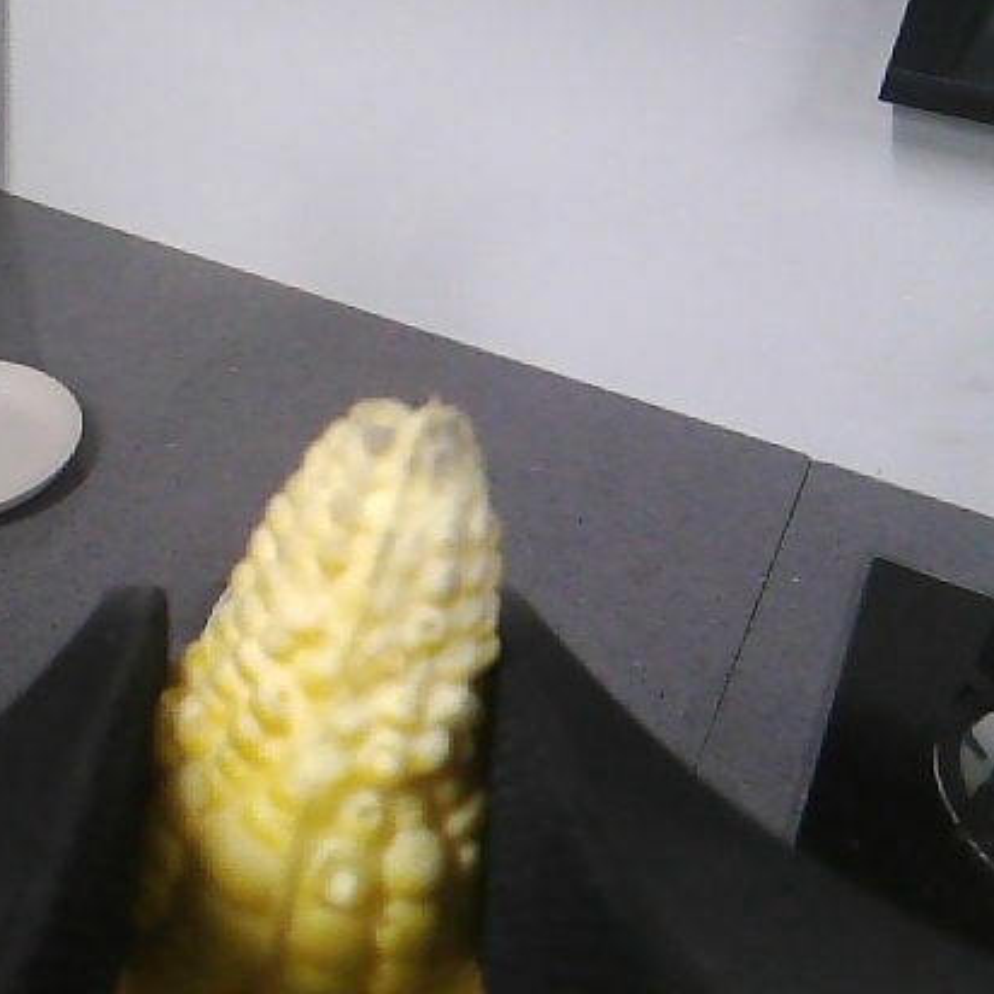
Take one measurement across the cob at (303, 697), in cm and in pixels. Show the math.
True span ≈ 2.5 cm
Endpoints: (167, 690), (480, 708)
Span in the image = √((480 − 167)² + (708 − 690)²) = 314 px
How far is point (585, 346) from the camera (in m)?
1.04
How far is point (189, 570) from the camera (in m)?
0.83
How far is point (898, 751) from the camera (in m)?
0.72
